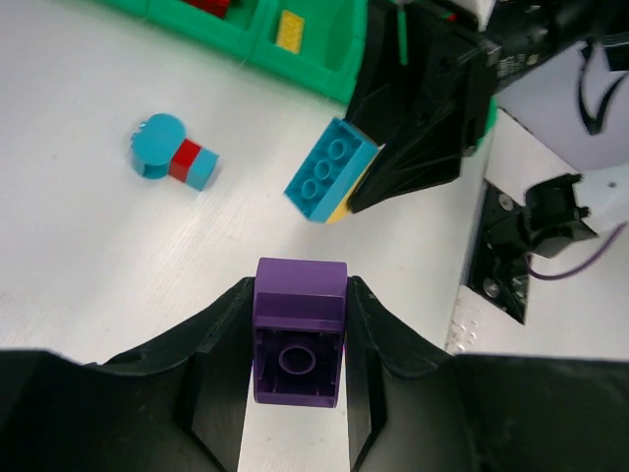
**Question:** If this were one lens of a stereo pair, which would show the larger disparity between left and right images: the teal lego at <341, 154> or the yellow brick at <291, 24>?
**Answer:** the teal lego

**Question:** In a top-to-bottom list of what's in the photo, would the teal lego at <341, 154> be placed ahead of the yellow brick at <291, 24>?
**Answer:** no

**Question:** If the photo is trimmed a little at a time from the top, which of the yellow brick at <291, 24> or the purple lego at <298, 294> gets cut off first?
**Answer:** the yellow brick

